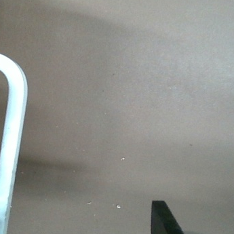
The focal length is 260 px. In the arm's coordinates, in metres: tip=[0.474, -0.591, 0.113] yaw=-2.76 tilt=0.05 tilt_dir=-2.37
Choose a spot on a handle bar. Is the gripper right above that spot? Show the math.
Handle bar: at (9, 146)
Where the gripper would land: (76, 164)
Gap right in the image: about -0.028 m
Gap up in the image: about 0.051 m
Image right, in the arm's axes = (cos(yaw), sin(yaw)) = (cos(-2.76), sin(-2.76)) = (-0.928, -0.372)
Image up, in the arm's axes = (-sin(yaw), cos(yaw)) = (0.372, -0.928)
Move = gap right * image right + gap up * image up = -0.028 * (-0.928, -0.372) + 0.051 * (0.372, -0.928) = (0.045, -0.037) m
New position = tip + move = (0.474, -0.591) + (0.045, -0.037) = (0.519, -0.628) m
Distance to move = sqrt(0.045^2 + (-0.037)^2) = 0.058 m
Lined up (within 0.02 m)? 0.058 >= 0.02, so no
